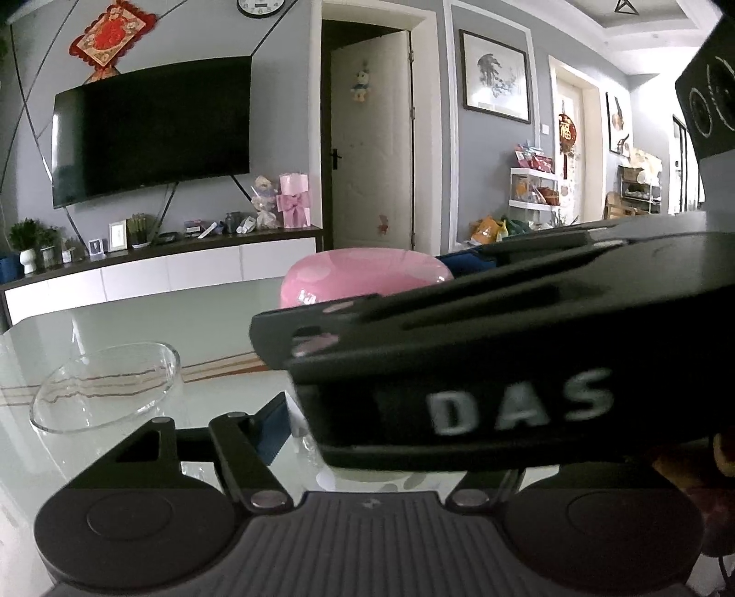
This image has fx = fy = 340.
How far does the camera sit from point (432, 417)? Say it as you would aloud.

Six centimetres.

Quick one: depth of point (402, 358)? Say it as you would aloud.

Six centimetres.

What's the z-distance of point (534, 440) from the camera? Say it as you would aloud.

Five centimetres.

